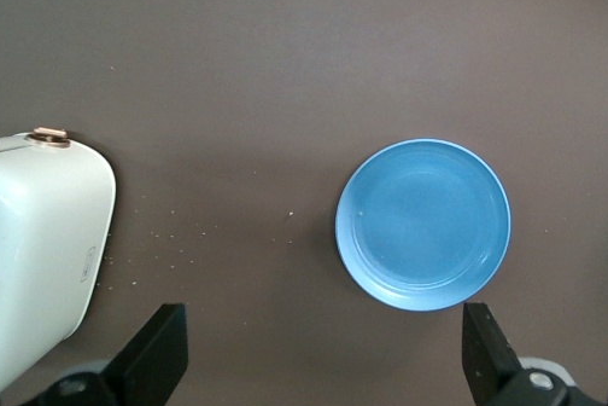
The forward distance from the fingertips along the gripper's axis to the toaster at (40, 190) is 0.23 m.
To be in line with the blue plate at (422, 214), the fingertips should slide 0.09 m right.
Along the gripper's pointing direction, the blue plate at (422, 214) lies ahead of the fingertips by 0.38 m.
